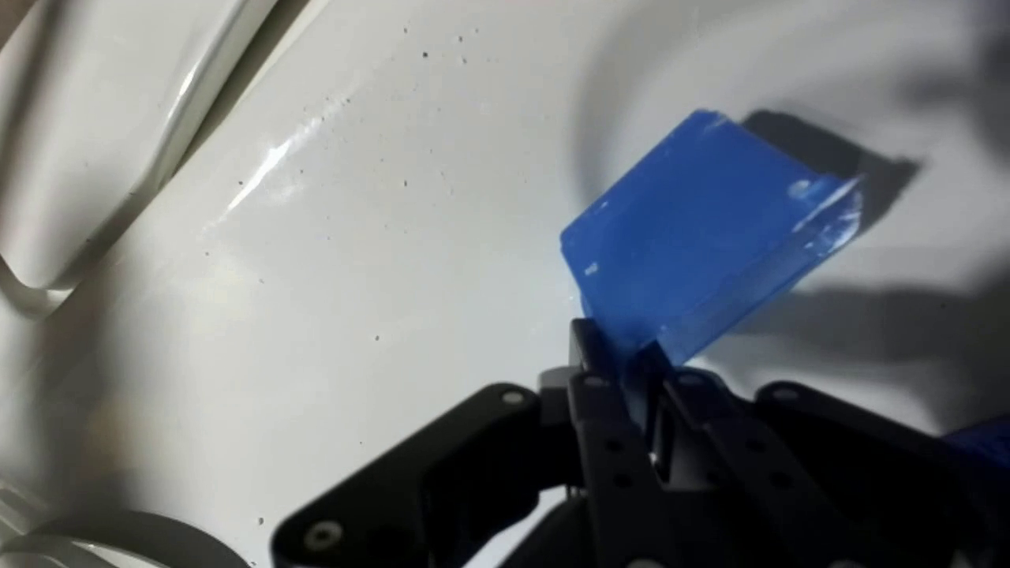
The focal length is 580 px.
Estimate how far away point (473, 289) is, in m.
0.22
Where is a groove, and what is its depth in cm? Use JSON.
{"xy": [229, 90], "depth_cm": 22.5}
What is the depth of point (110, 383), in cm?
25.3
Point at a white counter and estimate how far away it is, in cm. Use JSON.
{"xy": [378, 259], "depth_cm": 21.9}
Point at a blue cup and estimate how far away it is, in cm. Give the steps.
Position in the image: (695, 229)
Opposite edges: (591, 317), (794, 159)
Span in pixels = sqrt((794 - 591)^2 + (317 - 159)^2) = 257 px
Physical span ≈ 6.6 cm
Distance = focal length * physical span / span in pixels = 580 * 6.6 / 257 = 14.9 cm
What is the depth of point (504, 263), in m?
0.21
